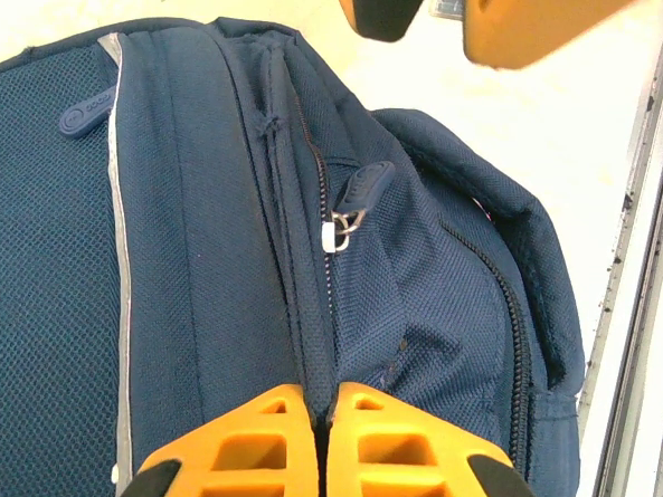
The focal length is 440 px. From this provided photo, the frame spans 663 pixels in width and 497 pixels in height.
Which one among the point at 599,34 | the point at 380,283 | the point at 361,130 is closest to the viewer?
the point at 380,283

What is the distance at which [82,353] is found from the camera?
5.32 inches

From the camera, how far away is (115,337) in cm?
13.6

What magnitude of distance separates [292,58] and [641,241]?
0.227m

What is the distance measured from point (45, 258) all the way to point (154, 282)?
57 mm

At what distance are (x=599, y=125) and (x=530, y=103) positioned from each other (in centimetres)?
4.5

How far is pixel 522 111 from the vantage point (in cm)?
29.2

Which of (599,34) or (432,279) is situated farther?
(599,34)

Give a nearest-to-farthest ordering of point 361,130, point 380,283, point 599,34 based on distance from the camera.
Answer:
point 380,283 → point 361,130 → point 599,34

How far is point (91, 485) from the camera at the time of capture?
0.393 feet

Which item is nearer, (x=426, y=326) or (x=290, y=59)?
(x=426, y=326)

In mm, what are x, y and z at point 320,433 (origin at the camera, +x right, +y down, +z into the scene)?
(-2, 30, 71)

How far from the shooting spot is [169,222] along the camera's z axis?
13.4 cm

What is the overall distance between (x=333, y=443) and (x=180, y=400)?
0.065 m

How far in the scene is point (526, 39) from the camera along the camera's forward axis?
8.0cm

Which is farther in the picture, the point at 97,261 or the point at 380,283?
the point at 97,261

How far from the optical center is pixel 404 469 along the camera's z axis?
0.060 m

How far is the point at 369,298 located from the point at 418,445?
35 mm

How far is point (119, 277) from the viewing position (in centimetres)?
14.3

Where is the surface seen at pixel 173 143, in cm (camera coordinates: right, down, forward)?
(-5.3, -3.5, 14.4)

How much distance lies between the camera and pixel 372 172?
11.9cm

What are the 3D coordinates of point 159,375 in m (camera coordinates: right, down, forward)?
(-0.048, 0.035, 0.118)

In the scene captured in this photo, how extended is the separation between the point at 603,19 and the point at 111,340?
14.8 cm
